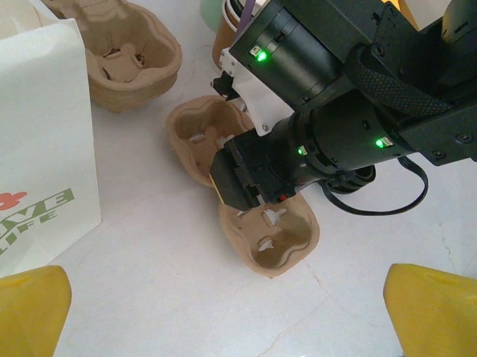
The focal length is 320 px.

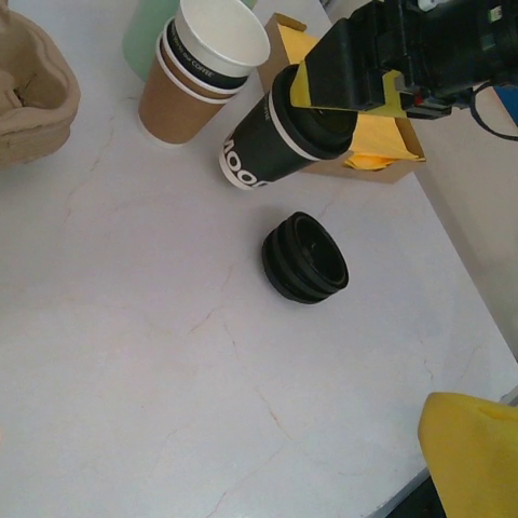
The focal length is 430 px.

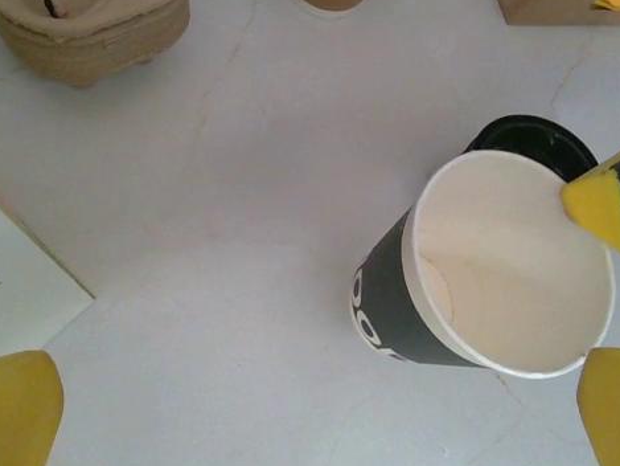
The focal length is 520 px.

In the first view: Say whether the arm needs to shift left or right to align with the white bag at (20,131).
left
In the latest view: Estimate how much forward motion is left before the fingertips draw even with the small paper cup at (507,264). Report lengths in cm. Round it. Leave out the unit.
14
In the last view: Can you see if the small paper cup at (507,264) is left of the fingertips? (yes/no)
no
